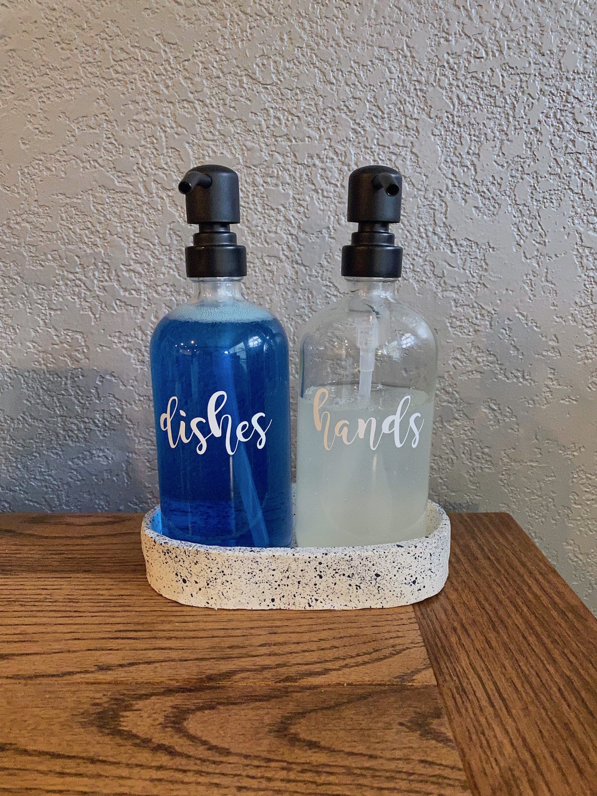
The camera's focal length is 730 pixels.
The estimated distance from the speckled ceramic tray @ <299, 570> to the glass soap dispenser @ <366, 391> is 10.5 centimetres.
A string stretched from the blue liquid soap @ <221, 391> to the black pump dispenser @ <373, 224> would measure 11.9 centimetres.
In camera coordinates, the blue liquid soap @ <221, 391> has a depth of 38.9 centimetres.
